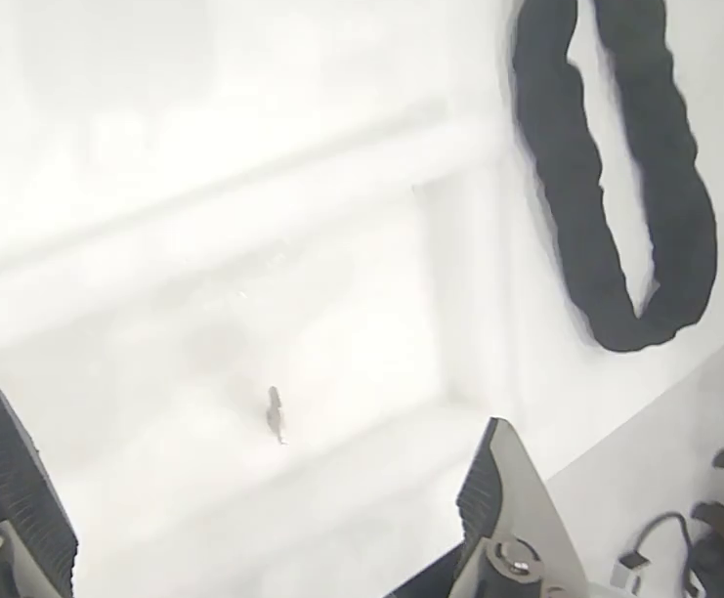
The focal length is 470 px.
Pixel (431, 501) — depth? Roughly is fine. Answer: 31 cm.
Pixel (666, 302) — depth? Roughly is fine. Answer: 36 cm.
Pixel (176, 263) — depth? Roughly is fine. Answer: 16 cm.
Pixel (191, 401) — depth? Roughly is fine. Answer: 20 cm.
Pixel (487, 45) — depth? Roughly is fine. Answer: 27 cm.
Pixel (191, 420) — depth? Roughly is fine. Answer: 20 cm.
